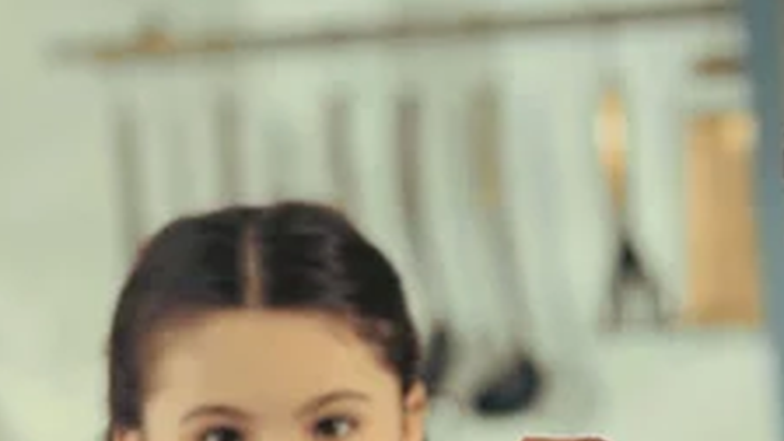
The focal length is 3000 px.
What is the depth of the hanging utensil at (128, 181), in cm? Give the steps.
Edges: (122, 103), (137, 254)
Actual size ≈ 19.2 cm
Apparent size = √((137 - 122)² + (254 - 103)²) = 152 px
Distance from the camera = focal length · actual size / apparent size = 3000 · 19.2 / 152 = 378.9 cm
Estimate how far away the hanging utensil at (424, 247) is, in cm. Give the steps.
Edges: (399, 92), (443, 389)
Actual size ≈ 36.0 cm
Apparent size = √((443 - 399)² + (389 - 92)²) = 300 px
Distance from the camera = focal length · actual size / apparent size = 3000 · 36.0 / 300 = 360.0 cm
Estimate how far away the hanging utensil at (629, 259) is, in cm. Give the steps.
Edges: (613, 84), (628, 325)
Actual size ≈ 28.2 cm
Apparent size = √((628 - 613)² + (325 - 84)²) = 241 px
Distance from the camera = focal length · actual size / apparent size = 3000 · 28.2 / 241 = 351.0 cm
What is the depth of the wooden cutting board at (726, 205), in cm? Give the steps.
Edges: (722, 110), (721, 326)
Actual size ≈ 24.5 cm
Apparent size = √((722 - 721)² + (326 - 110)²) = 216 px
Distance from the camera = focal length · actual size / apparent size = 3000 · 24.5 / 216 = 340.3 cm
